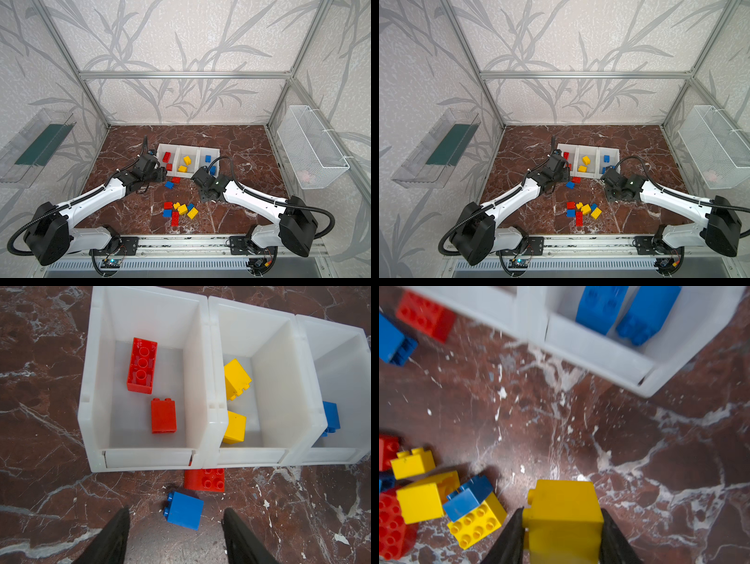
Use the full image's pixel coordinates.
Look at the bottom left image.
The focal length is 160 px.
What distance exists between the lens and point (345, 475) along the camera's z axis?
0.29 metres

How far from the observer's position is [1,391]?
17.9 centimetres

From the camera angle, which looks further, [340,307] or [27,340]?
[340,307]

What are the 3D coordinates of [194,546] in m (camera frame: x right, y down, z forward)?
(0.010, 0.140, 0.200)

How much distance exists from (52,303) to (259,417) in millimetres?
341

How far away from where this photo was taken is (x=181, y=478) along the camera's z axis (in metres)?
0.21

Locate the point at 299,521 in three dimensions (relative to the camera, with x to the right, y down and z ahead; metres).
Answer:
(0.165, 0.132, 0.246)

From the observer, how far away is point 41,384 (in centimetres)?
19.2

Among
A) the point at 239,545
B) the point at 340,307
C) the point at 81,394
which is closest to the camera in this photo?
the point at 239,545

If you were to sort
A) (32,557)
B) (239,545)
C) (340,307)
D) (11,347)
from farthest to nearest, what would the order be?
(340,307)
(11,347)
(32,557)
(239,545)

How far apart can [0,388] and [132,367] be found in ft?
0.51

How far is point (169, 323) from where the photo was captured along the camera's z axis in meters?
0.20

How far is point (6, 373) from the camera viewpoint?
0.18 m

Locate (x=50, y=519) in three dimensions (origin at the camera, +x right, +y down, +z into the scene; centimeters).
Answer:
(-14.6, 9.6, 16.6)

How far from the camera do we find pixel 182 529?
0.20 metres

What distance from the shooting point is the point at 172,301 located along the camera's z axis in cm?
17.9

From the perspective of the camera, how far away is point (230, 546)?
8.4 centimetres

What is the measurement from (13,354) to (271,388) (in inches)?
13.58

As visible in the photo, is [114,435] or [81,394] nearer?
[81,394]

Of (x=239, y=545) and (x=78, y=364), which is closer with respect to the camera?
(x=239, y=545)

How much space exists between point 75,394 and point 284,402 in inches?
10.63

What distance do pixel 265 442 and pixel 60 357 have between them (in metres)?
0.31
